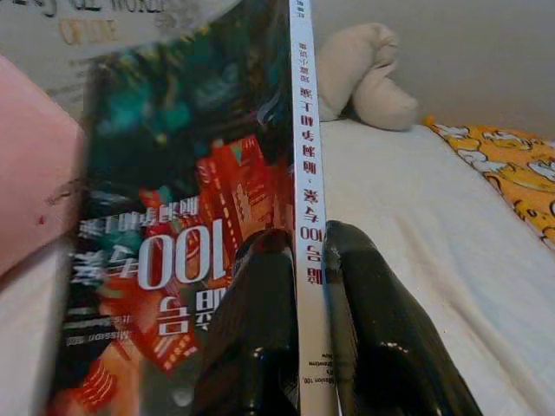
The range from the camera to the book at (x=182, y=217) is 143 mm.
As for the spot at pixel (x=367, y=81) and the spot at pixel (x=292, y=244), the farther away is the spot at pixel (x=367, y=81).
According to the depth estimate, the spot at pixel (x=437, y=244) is 513 mm from the camera.
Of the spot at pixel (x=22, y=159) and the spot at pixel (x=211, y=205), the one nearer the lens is the spot at pixel (x=211, y=205).
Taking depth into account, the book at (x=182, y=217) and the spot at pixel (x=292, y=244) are 69 mm apart.
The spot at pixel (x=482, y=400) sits 300 mm from the camera.
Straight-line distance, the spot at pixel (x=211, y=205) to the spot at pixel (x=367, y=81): 1027 mm.
